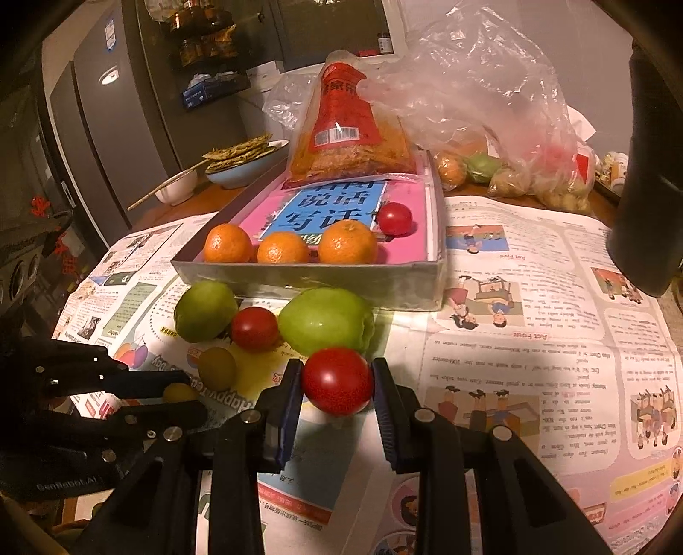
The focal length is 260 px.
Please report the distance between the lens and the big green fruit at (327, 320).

13.1 cm

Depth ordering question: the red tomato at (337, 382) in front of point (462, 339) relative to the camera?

yes

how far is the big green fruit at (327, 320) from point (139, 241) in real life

48.0 cm

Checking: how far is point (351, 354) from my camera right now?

11.2 cm

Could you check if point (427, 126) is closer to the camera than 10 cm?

no

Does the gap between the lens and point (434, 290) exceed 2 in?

yes

